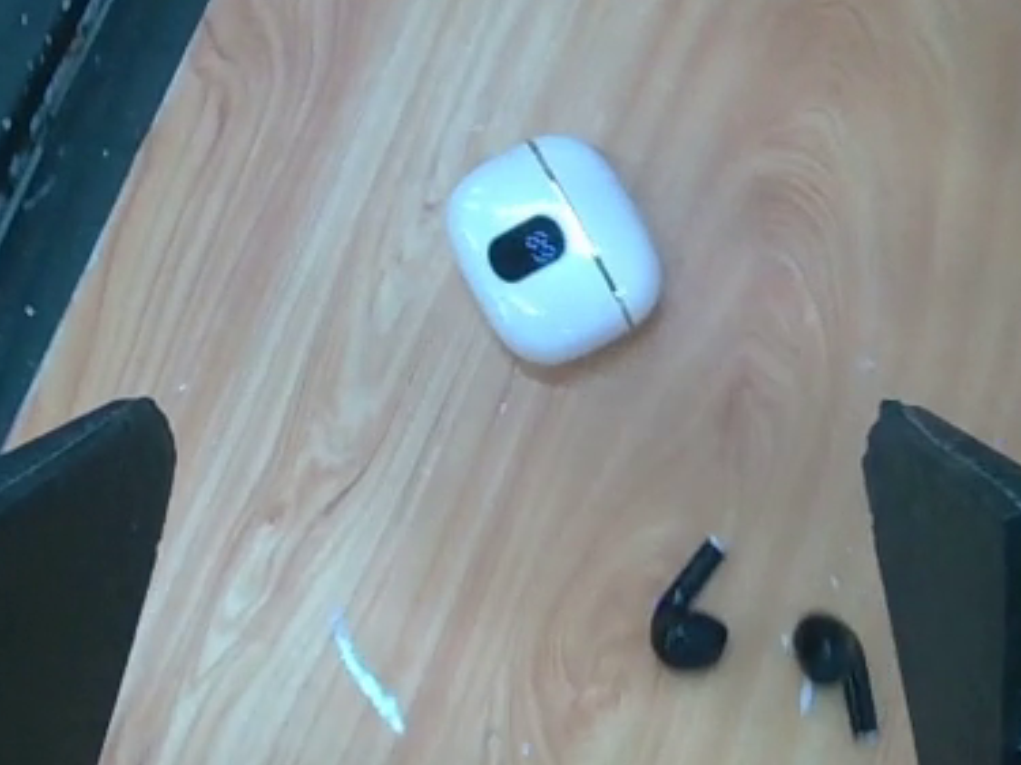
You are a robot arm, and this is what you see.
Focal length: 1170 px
Input: How wide is the white charging case at (548, 238), so I know how far to open the claw, in mm? Number only.
Output: 43
Input: For this image, determine the depth of the white charging case at (548, 238). Use mm. Number only.
Output: 279
Input: Give the depth of the small black earbud at (684, 632) relative to the camera. Use mm. Number only.
Output: 274
